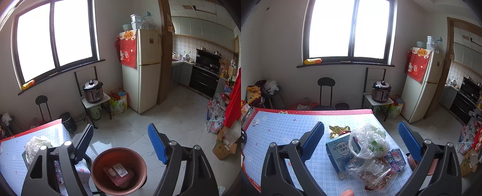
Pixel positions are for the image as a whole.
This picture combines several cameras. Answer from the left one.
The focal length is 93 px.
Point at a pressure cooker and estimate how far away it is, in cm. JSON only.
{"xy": [93, 92], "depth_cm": 116.5}
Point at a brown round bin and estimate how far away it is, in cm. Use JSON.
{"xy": [119, 170], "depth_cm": 46.0}
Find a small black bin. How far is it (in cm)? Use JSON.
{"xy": [67, 122], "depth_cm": 123.0}
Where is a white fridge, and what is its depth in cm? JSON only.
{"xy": [144, 72], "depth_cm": 123.2}
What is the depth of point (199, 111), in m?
1.469
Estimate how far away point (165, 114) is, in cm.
154.9
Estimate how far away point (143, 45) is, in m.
1.017
